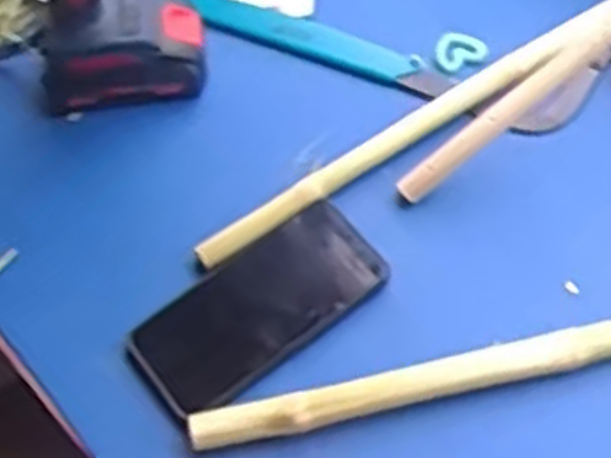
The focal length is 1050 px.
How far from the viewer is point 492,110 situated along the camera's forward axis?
0.707 m

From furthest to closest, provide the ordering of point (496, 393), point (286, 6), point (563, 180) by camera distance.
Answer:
point (286, 6)
point (563, 180)
point (496, 393)

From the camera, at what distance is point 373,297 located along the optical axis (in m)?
0.696

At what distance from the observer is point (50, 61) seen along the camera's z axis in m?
0.750

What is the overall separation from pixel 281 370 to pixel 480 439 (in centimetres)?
13.3

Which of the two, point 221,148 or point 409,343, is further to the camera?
point 221,148

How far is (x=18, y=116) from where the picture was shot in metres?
0.793

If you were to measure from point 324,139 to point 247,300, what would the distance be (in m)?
0.146

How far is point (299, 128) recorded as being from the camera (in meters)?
0.787

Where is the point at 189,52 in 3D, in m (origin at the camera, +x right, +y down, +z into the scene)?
(-0.083, -0.127, 0.760)

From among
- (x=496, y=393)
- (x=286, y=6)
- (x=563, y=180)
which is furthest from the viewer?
(x=286, y=6)

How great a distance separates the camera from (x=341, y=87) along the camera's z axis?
2.605 feet

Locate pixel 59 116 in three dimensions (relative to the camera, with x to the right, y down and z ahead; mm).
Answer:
(-180, -83, 783)

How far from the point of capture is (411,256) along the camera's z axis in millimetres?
721

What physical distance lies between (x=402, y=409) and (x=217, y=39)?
311mm

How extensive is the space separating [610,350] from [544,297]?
0.063m

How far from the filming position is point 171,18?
759 millimetres

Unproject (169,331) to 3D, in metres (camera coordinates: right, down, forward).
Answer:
(-0.087, 0.065, 0.681)

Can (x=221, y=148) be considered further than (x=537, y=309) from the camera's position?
Yes

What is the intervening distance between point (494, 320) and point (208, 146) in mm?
254

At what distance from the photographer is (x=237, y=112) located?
0.783 meters
